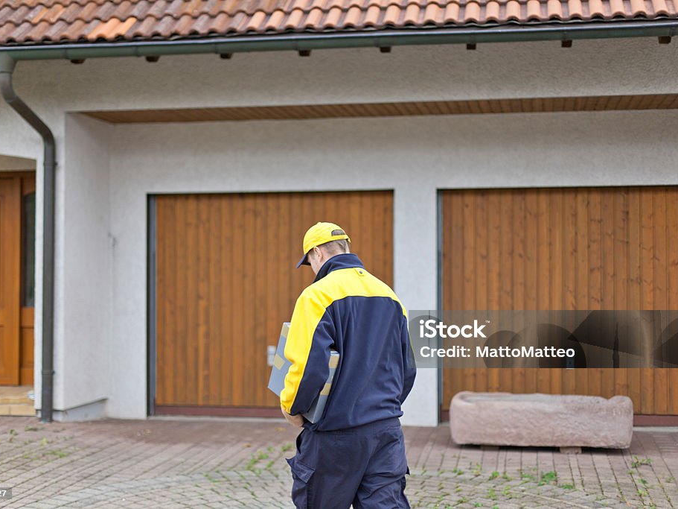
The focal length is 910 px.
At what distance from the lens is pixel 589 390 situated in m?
9.01

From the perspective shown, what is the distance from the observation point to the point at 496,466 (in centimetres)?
740

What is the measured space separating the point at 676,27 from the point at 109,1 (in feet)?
16.5

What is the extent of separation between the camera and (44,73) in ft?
29.7

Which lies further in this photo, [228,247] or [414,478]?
[228,247]

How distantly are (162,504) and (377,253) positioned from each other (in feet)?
13.0

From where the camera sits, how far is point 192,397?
31.8 feet

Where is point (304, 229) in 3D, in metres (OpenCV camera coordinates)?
(-0.36, -0.26, 9.50)

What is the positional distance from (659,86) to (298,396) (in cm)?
534

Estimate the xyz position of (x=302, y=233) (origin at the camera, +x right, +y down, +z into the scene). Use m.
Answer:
(-0.38, -0.22, 9.52)

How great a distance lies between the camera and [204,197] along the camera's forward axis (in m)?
9.70

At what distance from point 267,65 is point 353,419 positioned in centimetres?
525

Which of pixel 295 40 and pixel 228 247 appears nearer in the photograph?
pixel 295 40

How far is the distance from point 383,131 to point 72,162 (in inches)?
123

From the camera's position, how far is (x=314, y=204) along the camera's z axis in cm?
949

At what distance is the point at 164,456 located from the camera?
7.78 meters

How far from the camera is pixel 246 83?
8745 mm

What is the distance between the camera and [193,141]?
960cm

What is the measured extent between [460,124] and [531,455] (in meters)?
3.32

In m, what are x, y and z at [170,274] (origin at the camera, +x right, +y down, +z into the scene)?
(-1.81, 0.21, 9.76)

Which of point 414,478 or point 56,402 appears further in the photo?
point 56,402
